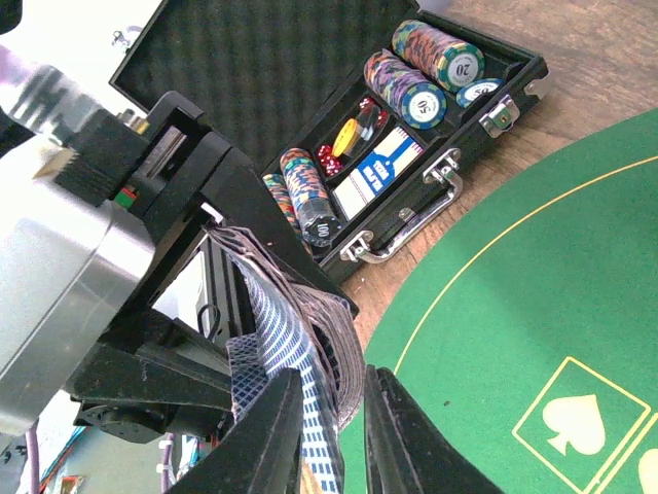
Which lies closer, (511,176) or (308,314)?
(308,314)

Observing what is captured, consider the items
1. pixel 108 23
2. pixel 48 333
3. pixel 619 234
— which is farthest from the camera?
pixel 108 23

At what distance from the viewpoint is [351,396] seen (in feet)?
0.391

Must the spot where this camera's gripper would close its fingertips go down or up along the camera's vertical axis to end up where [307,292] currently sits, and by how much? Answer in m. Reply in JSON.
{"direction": "up", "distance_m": 0.021}

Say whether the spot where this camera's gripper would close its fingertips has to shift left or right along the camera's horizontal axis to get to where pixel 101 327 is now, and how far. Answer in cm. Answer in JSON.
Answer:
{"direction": "left", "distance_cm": 4.3}

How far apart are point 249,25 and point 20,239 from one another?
45.4 centimetres

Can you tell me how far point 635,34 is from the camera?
0.935 ft

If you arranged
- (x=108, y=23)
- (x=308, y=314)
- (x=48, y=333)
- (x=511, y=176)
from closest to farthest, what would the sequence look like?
(x=48, y=333) < (x=308, y=314) < (x=511, y=176) < (x=108, y=23)

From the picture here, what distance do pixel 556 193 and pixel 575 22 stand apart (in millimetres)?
163

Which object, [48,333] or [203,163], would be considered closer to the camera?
[48,333]

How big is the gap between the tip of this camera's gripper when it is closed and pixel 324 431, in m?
0.025

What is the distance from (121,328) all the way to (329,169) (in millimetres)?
335

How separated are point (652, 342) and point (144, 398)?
0.239m

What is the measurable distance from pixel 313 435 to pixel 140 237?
0.251 ft

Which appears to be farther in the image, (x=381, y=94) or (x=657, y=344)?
(x=381, y=94)

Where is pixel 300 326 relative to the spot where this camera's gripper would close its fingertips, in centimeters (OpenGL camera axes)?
(-0.9, 1.2, -1.9)

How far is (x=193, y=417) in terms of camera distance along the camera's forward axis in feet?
1.251

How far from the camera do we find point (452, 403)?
0.862 feet

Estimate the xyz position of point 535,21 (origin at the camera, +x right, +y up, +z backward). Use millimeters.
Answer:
(187, 203, -357)

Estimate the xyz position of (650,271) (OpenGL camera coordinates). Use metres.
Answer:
(0.178, -0.013, -0.218)

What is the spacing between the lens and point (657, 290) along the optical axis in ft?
0.696

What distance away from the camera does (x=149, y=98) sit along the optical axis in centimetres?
46.6

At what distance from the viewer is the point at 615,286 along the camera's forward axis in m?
0.226

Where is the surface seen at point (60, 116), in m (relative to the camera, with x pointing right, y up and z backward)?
(-0.049, 0.024, -0.073)

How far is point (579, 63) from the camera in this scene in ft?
1.007

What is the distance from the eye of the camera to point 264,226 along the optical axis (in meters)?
0.137

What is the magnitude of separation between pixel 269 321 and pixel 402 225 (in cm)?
23.3
